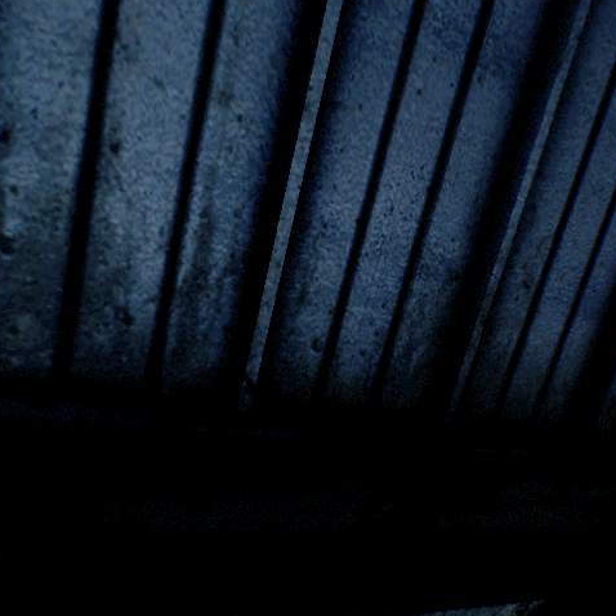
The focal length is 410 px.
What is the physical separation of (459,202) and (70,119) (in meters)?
2.13

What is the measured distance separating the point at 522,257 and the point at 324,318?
4.91 feet

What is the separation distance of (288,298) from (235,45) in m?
1.23

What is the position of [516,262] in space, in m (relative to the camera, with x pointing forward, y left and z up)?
(2.89, -1.42, 0.30)

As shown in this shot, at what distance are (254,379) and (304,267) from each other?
27.2 inches

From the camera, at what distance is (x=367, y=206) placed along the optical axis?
7.98 feet

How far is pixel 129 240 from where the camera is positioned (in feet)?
6.65

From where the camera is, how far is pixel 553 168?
2.85 meters

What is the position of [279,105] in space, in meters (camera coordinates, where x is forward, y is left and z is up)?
(2.17, 0.15, 1.00)

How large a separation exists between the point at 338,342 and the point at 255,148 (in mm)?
1161

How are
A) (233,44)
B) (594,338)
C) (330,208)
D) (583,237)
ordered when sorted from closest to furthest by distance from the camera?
(233,44)
(330,208)
(583,237)
(594,338)

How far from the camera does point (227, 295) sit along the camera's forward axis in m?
2.24

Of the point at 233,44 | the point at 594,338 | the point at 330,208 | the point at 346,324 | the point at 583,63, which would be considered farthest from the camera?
the point at 594,338

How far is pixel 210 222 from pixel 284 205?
1.26ft

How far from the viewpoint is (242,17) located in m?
2.05

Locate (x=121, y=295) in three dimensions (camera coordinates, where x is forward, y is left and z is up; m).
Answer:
(2.05, 0.93, 0.05)

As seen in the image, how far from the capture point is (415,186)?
2.52 m

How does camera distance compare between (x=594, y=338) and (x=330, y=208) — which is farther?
(x=594, y=338)

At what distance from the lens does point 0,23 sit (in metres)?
1.74

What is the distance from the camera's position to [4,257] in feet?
6.10

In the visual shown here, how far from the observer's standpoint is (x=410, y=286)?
263 centimetres

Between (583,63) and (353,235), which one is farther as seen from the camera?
(583,63)

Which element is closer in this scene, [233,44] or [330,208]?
[233,44]
